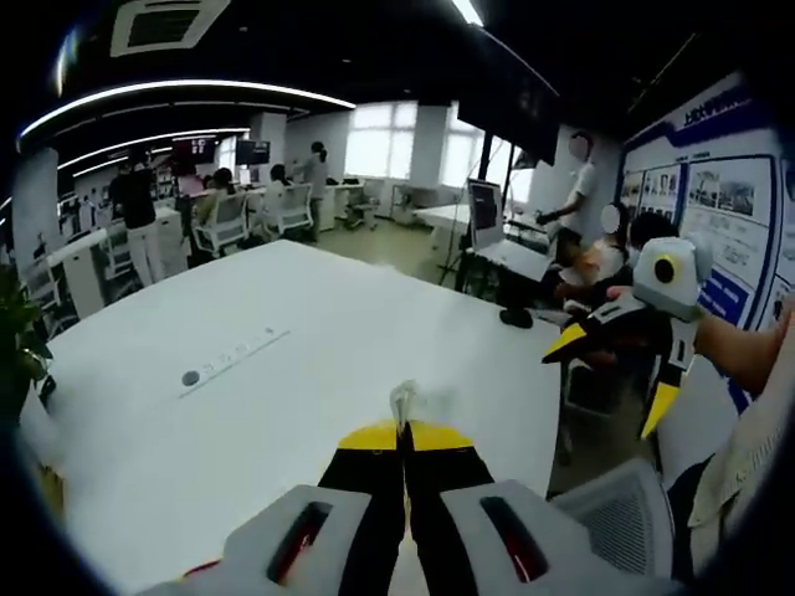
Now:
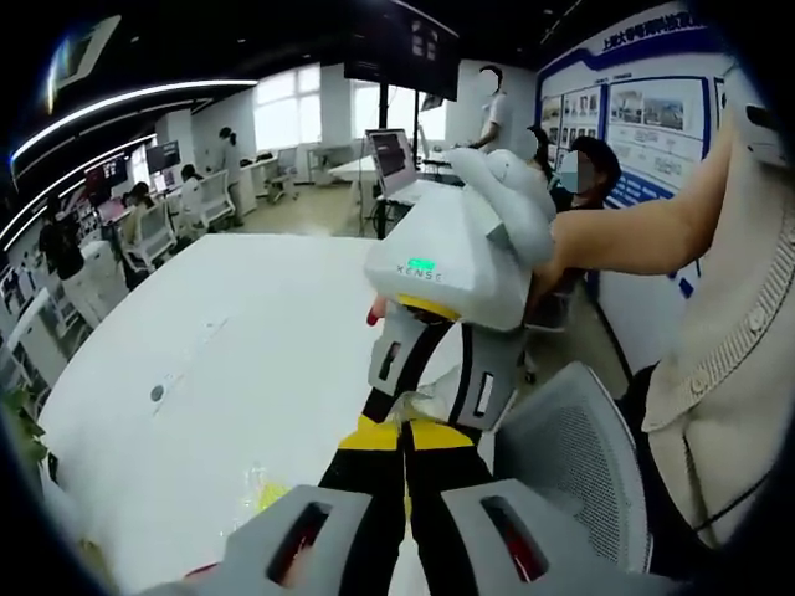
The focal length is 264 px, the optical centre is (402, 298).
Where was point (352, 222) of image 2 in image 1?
[424, 267]
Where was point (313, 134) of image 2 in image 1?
[401, 171]
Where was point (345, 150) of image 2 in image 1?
[430, 194]
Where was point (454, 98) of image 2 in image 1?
[551, 162]
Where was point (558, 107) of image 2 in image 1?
[639, 184]
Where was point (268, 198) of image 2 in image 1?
[346, 222]
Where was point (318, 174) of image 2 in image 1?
[399, 212]
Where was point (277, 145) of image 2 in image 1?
[365, 173]
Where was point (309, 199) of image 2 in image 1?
[387, 234]
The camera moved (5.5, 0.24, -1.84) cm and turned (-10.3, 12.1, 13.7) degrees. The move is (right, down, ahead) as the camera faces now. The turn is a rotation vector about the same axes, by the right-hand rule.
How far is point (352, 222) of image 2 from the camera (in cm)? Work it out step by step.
Same point in image 1: (424, 267)
Lens distortion: small
Without the rotation = (424, 267) rotated by (10.3, -12.1, -13.7) degrees = (354, 219)
Disparity in y = 219 − 222 = -3 px, too small to triangulate
Depth ≈ 303.6 cm
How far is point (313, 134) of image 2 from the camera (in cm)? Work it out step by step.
Same point in image 1: (401, 171)
Lens distortion: too large to triangulate
Depth ≈ 412.5 cm
